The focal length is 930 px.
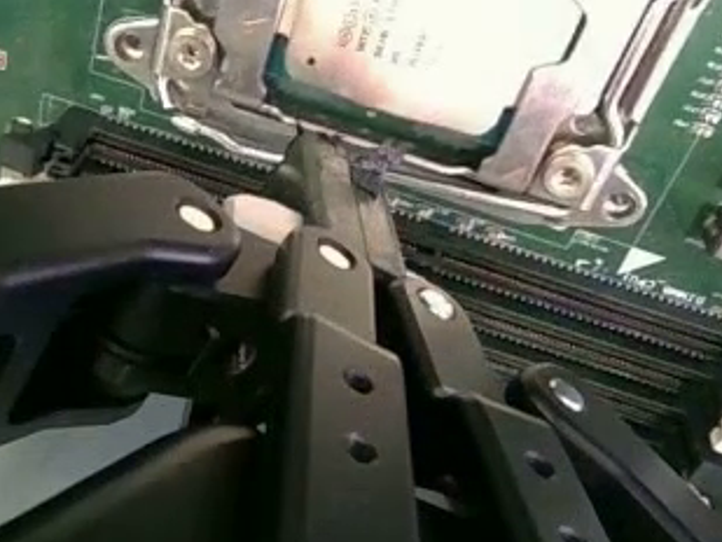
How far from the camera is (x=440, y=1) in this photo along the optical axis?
0.491 feet

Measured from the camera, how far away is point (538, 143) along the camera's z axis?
163 millimetres

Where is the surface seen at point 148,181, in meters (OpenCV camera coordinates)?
(-0.026, -0.011, 0.110)

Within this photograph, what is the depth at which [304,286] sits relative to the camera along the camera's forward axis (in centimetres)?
10.7

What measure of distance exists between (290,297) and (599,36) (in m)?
0.078

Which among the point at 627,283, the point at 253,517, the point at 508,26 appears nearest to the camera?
the point at 253,517

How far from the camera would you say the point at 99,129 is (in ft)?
0.565

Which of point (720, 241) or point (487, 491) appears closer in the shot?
point (487, 491)

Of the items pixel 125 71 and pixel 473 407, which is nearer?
pixel 473 407

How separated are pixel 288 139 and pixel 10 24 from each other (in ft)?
0.186

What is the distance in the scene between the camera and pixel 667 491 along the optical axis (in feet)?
0.358

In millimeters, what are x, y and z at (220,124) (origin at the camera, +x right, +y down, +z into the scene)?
(-26, -27, 170)

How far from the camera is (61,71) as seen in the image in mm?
171

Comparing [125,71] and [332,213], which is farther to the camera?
[125,71]

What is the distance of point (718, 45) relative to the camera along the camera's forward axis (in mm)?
157

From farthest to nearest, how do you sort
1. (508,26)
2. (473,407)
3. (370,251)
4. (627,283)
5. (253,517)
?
(627,283) > (508,26) > (370,251) > (473,407) > (253,517)

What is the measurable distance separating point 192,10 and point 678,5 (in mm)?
79

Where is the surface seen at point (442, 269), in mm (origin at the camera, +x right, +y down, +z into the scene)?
(16, 0, 184)

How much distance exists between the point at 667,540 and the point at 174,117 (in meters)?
0.112

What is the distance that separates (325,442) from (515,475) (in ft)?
0.068

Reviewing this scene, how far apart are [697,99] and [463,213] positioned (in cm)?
4.5

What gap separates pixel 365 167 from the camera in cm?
16.9

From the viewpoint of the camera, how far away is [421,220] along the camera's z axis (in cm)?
18.2
